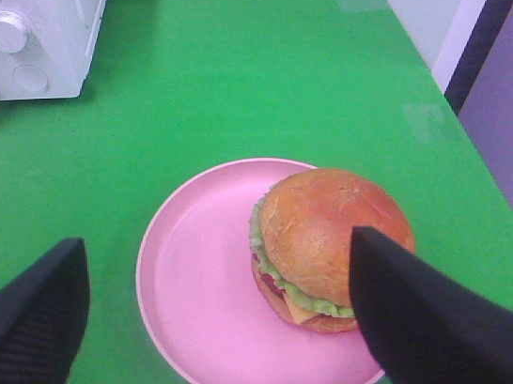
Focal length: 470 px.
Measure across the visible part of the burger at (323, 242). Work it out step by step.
Actual size ~ 12.1 cm
Opposite edges: (273, 309), (370, 181)
Size in the image = sqrt((370 - 273)**2 + (309 - 181)**2) = 161 px
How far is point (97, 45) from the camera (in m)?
0.610
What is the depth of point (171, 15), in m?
0.653
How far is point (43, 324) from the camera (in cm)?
9.0
